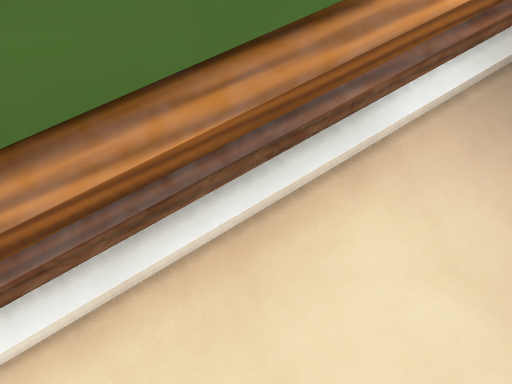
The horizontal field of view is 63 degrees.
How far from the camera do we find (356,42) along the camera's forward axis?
25.00 inches

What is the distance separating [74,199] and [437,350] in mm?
995

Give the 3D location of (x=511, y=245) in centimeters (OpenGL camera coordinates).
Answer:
(75.9, -15.9, -123.8)

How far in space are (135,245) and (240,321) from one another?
13.00 inches

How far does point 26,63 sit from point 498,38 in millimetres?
1615

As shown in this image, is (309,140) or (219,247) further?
(309,140)

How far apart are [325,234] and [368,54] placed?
64.8 centimetres

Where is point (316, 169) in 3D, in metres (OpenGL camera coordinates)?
(0.175, 0.065, -1.203)

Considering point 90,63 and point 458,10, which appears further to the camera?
point 458,10

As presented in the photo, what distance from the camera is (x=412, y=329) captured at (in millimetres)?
1103

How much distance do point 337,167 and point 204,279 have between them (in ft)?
1.748

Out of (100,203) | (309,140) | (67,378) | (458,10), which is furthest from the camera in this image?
(309,140)

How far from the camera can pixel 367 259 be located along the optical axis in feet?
3.857

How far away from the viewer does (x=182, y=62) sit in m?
0.516

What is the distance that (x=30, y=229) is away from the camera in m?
0.487

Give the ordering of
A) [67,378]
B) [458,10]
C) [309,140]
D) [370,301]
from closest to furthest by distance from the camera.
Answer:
[458,10] → [67,378] → [370,301] → [309,140]

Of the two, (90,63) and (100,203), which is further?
(100,203)

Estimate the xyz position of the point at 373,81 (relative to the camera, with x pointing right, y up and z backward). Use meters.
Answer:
(0.193, 0.181, -0.684)

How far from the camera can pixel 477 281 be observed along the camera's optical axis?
46.40 inches

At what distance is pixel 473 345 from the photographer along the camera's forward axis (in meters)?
1.100

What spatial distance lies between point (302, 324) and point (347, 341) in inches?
4.83

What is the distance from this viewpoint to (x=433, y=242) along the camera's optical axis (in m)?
1.218

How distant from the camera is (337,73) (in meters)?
0.631
